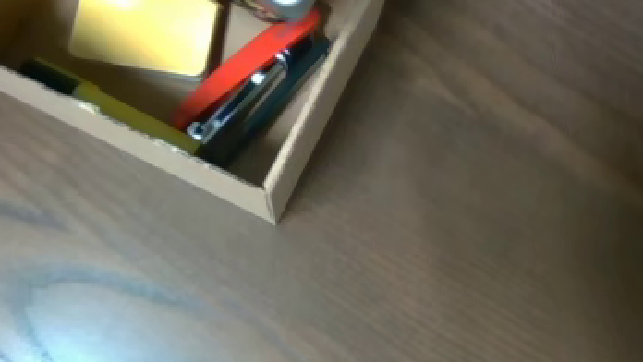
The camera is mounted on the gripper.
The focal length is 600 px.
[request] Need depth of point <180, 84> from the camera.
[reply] ~346mm.
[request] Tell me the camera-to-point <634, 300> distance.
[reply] ~340mm.
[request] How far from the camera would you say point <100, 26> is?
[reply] ~342mm.
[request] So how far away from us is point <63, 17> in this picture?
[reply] ~353mm.
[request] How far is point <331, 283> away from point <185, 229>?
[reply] ~87mm.
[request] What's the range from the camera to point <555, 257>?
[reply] ~343mm.
